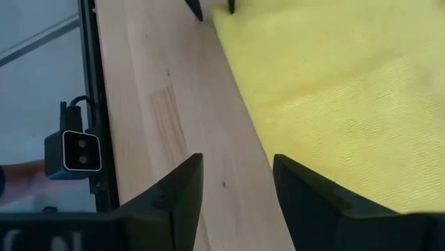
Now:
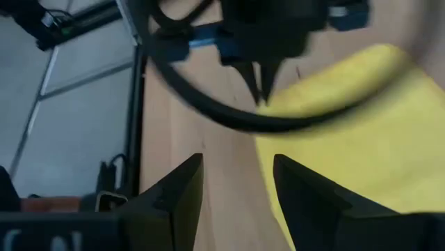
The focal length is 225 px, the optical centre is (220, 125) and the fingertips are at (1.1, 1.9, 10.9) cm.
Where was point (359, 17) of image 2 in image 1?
out of view
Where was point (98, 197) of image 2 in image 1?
[63, 135]
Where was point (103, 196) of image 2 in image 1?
[67, 132]
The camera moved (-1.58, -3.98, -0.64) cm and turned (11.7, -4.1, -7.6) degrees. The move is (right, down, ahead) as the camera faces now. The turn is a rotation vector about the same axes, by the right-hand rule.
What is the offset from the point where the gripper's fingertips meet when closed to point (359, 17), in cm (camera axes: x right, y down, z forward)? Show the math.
Same point in image 1: out of view, so can't triangulate
Depth by eye ≈ 17.2 cm
Right of the camera ≈ 10.8 cm
Down from the camera ≈ -8.3 cm
From the fingertips = (right, down, depth) - fingertips = (10.8, -8.3, 17.2) - (1.1, 1.9, 10.9) = (9.7, -10.2, 6.3) cm
Between the fingers? no
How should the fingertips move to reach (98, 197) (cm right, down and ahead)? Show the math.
Same point in image 1: (63, 135)
Lens distortion: small
Without the rotation = (63, 135) rotated by (-11.7, 4.1, 7.6) degrees = (80, 161)
Disparity in y = 161 - 197 = -36 px
Pixels from centre = 161 - 125 = 36 px
Depth = (focal length * move down - pixels from centre * move ahead) / disparity = (225 * (-3.98) - 36 * (-0.64)) / (-36) = (-895.5 - (-23.04)) / (-36) = -872.46 / (-36) = 24.2 cm
Right of the camera ≈ -13.3 cm
Down from the camera ≈ 7.9 cm
From the fingertips = (right, down, depth) - fingertips = (-13.3, 7.9, 24.2) - (1.1, 1.9, 10.9) = (-14.4, 6.0, 13.3) cm
Between the fingers? no
